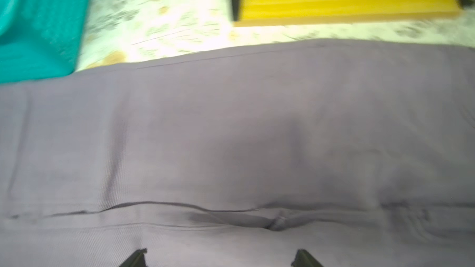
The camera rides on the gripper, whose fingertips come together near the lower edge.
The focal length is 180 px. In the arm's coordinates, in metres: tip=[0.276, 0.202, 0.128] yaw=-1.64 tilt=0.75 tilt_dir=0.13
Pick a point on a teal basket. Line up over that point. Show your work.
Teal basket: pixel (26, 34)
Spot straight below the gripper: (239, 232)
Error right in the picture ≈ -0.267 m
Error up in the picture ≈ 0.227 m
Picture right, in the arm's axes = (cos(yaw), sin(yaw)) = (cos(-1.64), sin(-1.64)) = (-0.069, -0.998)
Picture up, in the arm's axes = (-sin(yaw), cos(yaw)) = (0.998, -0.069)
Move = error right × picture right + error up × picture up = -0.267 × (-0.069, -0.998) + 0.227 × (0.998, -0.069) = (0.245, 0.251) m
New position = tip + move = (0.276, 0.202) + (0.245, 0.251) = (0.521, 0.453) m
Length of the move = √(0.245² + 0.251²) = 0.351 m
Lined up already (within 0.02 m)? 0.351 ≥ 0.02, so no
